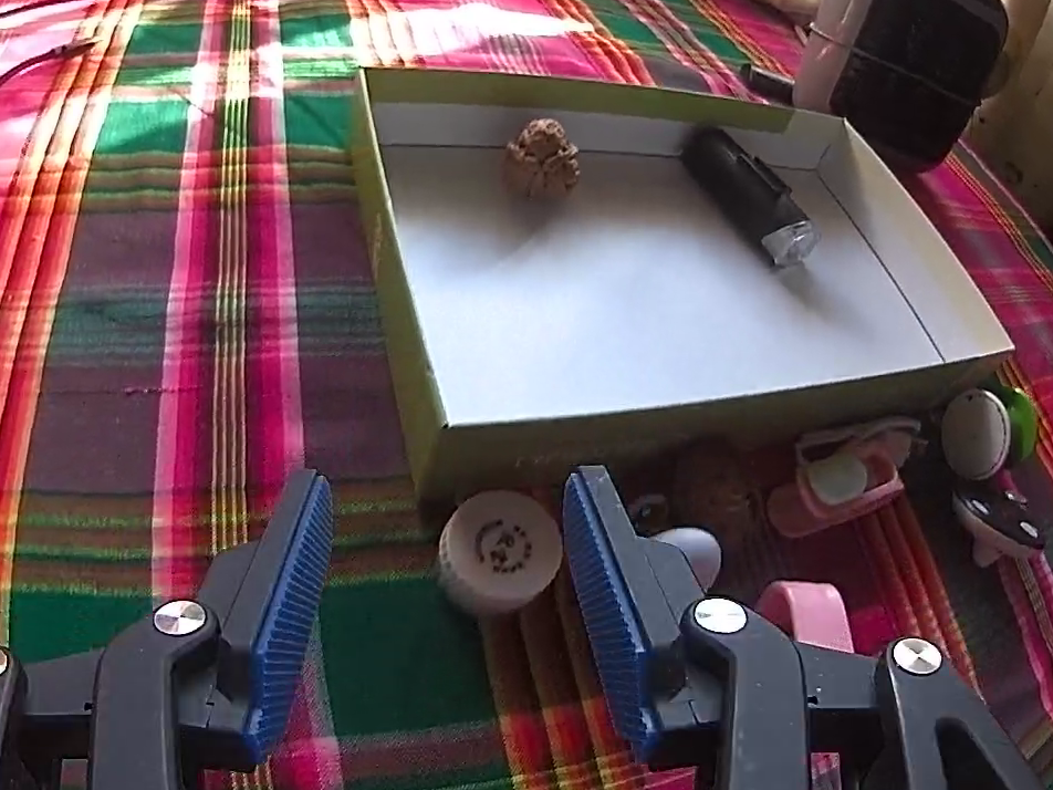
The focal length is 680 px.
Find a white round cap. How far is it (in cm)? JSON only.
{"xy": [501, 548], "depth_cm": 14.3}
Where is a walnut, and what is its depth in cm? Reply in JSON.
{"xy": [540, 158], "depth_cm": 22.9}
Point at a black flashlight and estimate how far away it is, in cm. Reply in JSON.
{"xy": [750, 209], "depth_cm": 25.0}
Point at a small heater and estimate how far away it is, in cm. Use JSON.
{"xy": [903, 41], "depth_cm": 28.3}
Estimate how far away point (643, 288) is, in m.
0.23
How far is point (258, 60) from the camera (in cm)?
28.6
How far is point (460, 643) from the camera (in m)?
0.14
